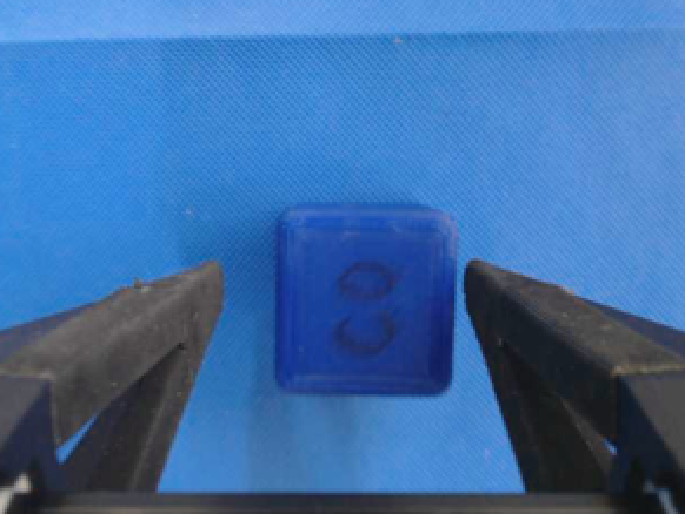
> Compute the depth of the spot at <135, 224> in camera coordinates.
18.5 centimetres
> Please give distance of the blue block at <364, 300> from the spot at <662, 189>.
9.2 centimetres
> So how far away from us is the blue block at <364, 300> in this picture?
14.7 centimetres
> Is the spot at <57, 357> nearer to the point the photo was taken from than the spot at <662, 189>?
yes
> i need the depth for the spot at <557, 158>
18.5 centimetres
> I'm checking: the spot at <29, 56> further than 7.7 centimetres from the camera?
yes
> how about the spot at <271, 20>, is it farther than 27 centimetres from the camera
no
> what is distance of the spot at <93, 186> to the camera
18.4 centimetres
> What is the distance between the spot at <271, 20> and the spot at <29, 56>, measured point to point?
6.3 centimetres
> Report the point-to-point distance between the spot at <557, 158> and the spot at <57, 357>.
13.4 centimetres
